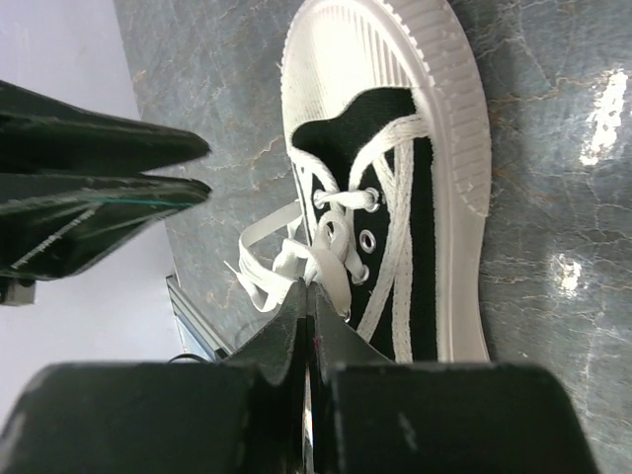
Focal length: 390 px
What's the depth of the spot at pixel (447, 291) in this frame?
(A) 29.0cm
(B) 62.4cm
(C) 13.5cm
C
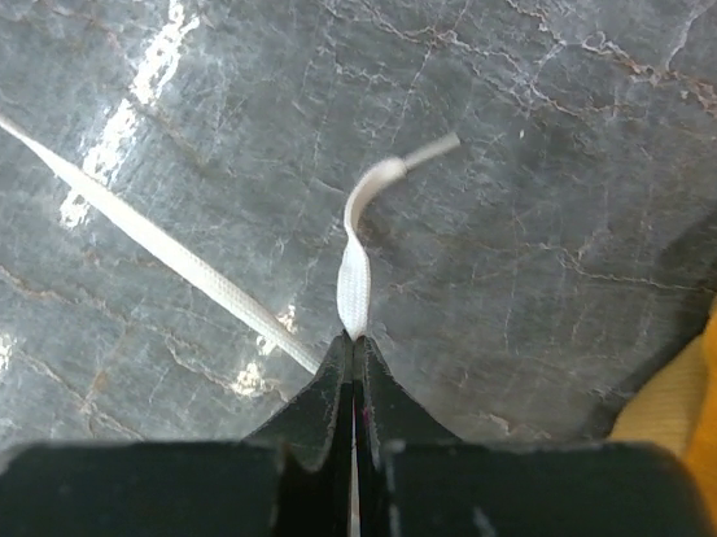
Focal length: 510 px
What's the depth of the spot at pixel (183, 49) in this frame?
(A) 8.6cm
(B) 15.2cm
B
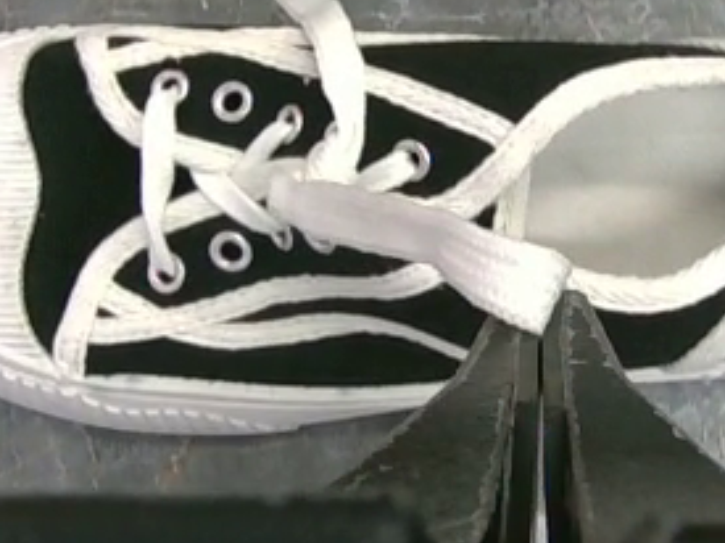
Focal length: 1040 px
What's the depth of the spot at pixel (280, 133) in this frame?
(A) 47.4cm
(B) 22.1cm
B
